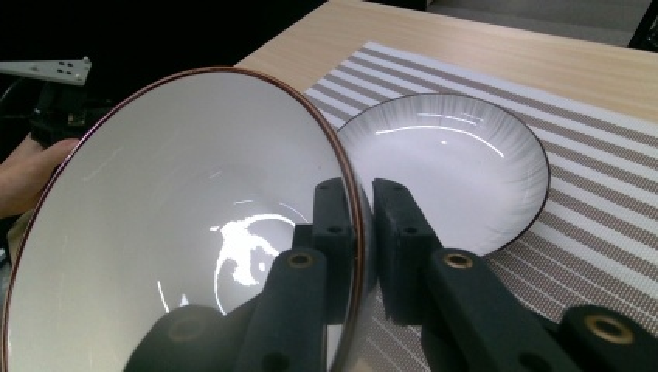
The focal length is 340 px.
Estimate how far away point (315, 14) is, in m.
0.567
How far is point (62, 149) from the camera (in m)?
0.346
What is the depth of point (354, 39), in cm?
48.5
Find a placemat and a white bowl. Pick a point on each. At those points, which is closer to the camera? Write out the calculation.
Placemat: pixel (581, 259), depth ≈ 23.0 cm
White bowl: pixel (439, 143), depth ≈ 31.7 cm
Compare the depths: 23.0 < 31.7
Closer to the camera: placemat
